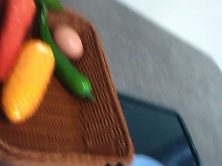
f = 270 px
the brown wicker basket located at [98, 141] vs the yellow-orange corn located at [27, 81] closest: the yellow-orange corn
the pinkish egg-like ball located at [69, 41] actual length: 7.0 cm
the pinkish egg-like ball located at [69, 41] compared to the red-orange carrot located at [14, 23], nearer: the red-orange carrot
